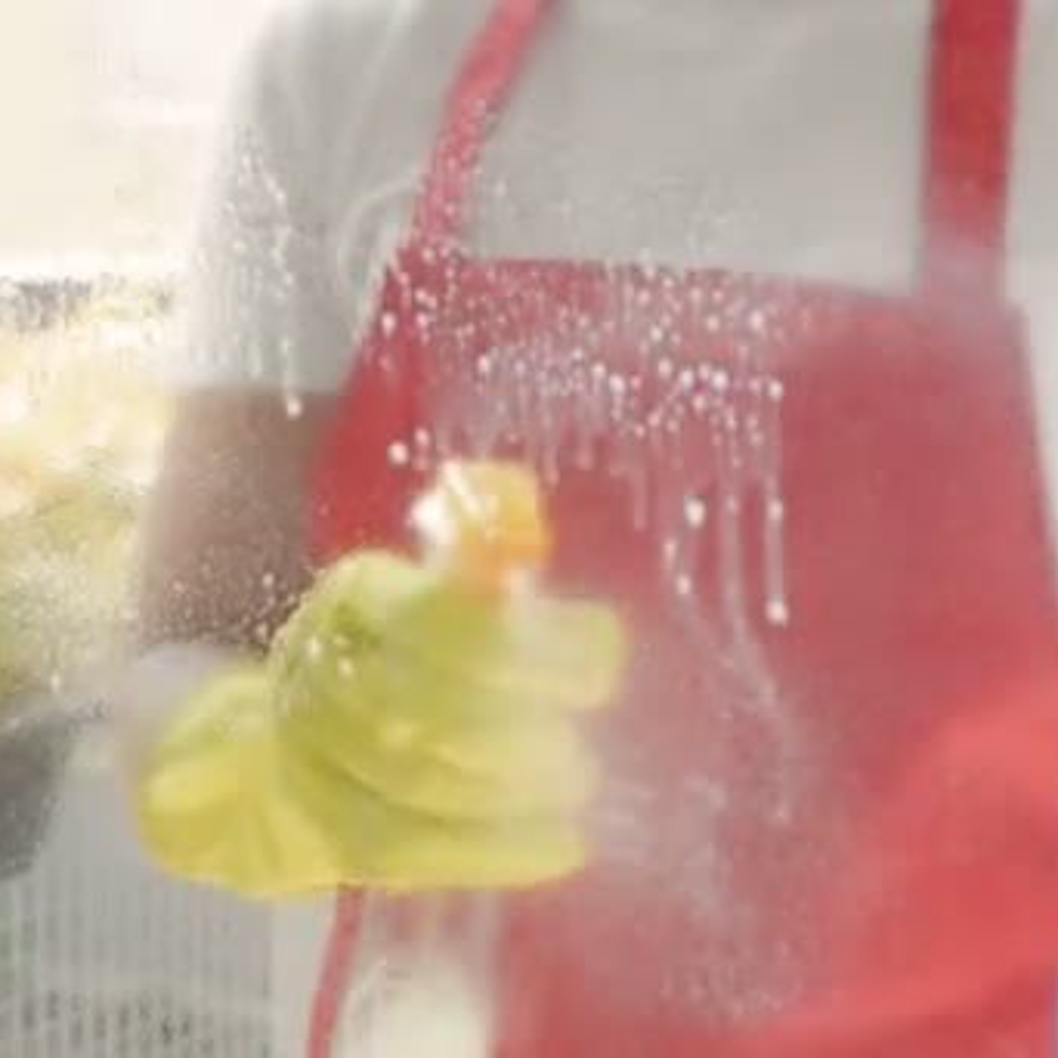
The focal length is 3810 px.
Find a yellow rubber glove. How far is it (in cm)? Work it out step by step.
Location: (397, 722)
Opposite edges: (168, 864), (589, 604)
Apparent span = √((589 − 168)² + (864 − 604)²) = 495 px
True span ≈ 15.4 cm
Depth = focal length × true span ÷ apparent span = 3810 × 15.4 ÷ 495 = 118.5 cm
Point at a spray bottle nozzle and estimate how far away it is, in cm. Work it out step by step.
Location: (487, 524)
Opposite edges: (431, 490), (549, 558)
Apparent span = √((549 − 431)² + (558 − 490)²) = 136 px
True span ≈ 4.2 cm
Depth = focal length × true span ÷ apparent span = 3810 × 4.2 ÷ 136 = 117.7 cm
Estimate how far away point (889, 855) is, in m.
1.181
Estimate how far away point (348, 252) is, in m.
1.201
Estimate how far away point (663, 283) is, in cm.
117.2
